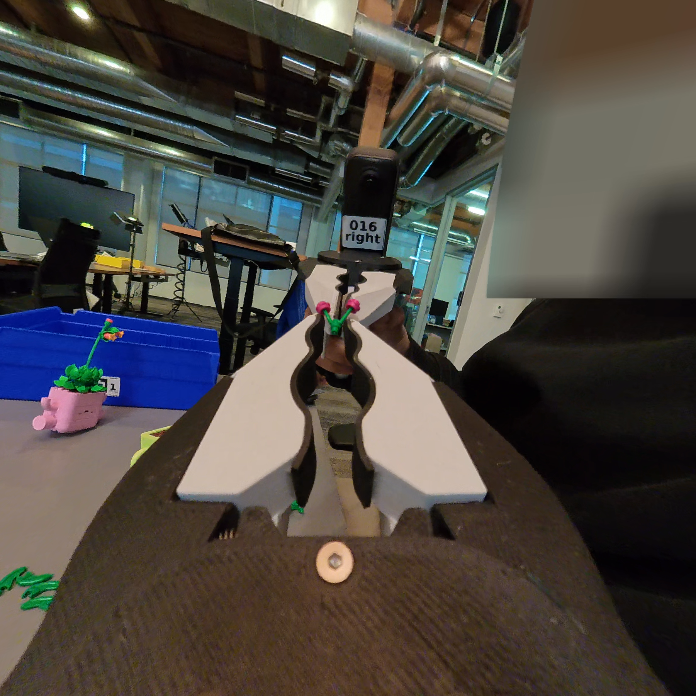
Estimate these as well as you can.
Operator: In this image, which is closer: the blue bin @ (129, 360) or the small green Y-shaped flower stem @ (335, 323)?
Robot: the small green Y-shaped flower stem
Operator: If I'm looking through this camera, how far away is the green plant @ (82, 378)?
Robot: ~35.9 centimeters
Operator: How far is pixel (285, 66) from where the picture was taken?
Robot: ~250.2 centimeters
Operator: Say the depth of pixel (583, 434).
Robot: ~20.7 centimeters
